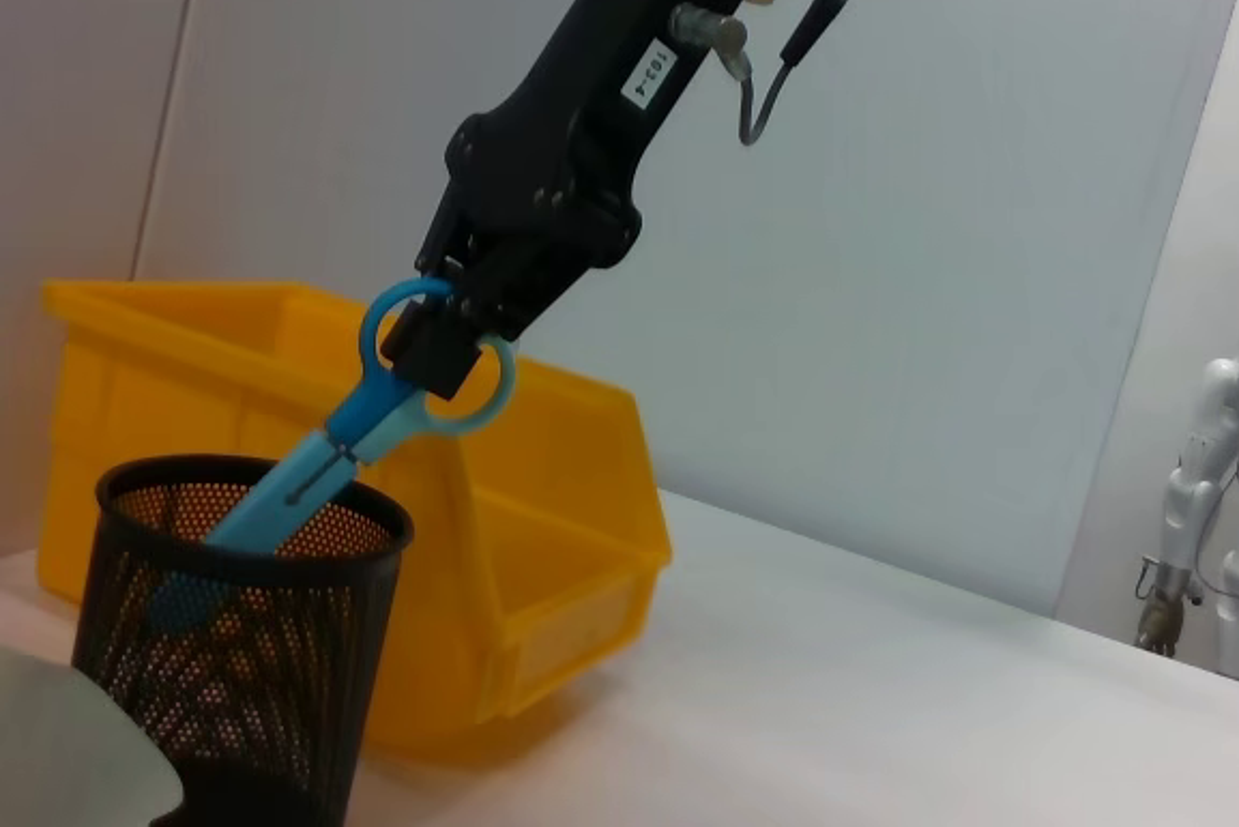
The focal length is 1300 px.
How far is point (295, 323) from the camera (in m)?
0.602
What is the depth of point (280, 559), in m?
0.322
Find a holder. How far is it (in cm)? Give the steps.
Location: (237, 656)
Endpoints: (79, 623), (378, 667)
Apparent span = √((378 - 79)² + (667 - 623)²) = 302 px
True span ≈ 7.7 cm
Depth = focal length × true span / apparent span = 1300 × 7.7 / 302 = 33.1 cm
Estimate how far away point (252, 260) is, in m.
0.630
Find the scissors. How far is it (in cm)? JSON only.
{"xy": [344, 441], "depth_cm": 37.5}
